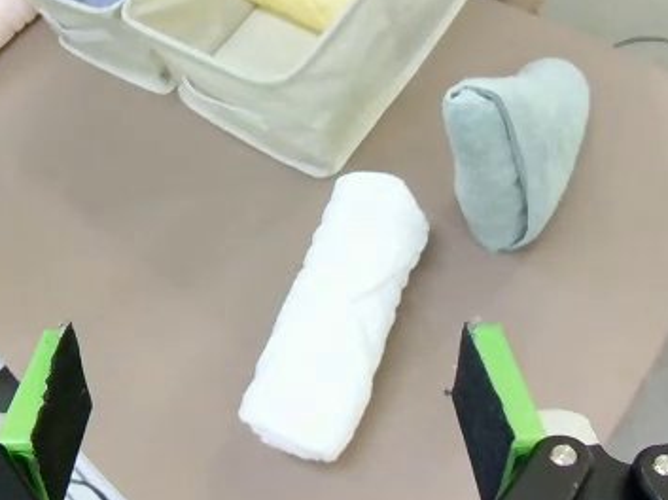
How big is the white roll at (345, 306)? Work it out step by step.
True size ~ 21.7 cm
Endpoints: (283, 449), (400, 182)
Size in the image = sqrt((400 - 283)**2 + (449 - 182)**2) = 292 px
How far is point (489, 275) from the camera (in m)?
0.534
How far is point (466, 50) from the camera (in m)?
0.650
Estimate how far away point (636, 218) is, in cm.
51.0
